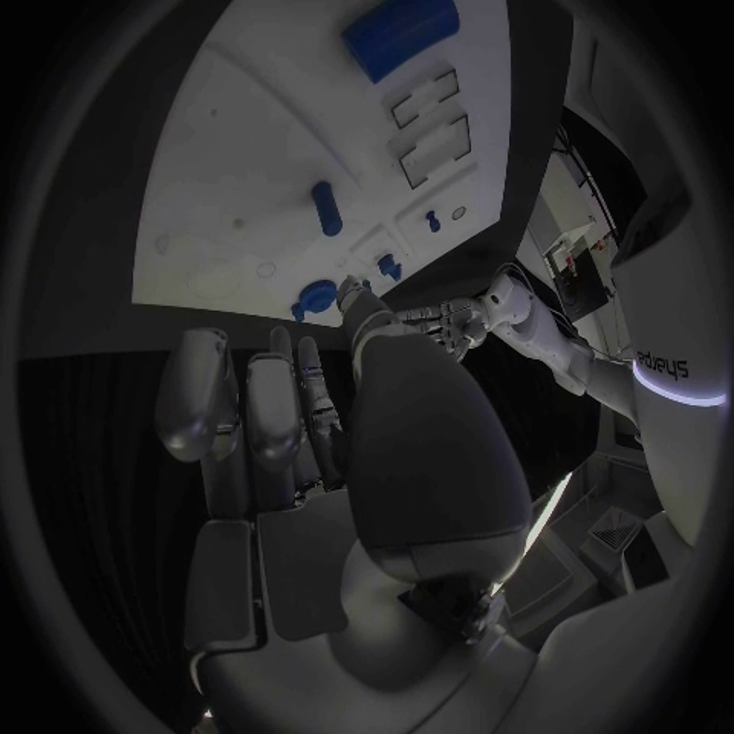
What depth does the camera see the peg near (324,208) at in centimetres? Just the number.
13.7
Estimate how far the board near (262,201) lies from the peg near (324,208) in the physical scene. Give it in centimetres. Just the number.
5.2
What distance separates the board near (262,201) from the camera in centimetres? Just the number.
13.1
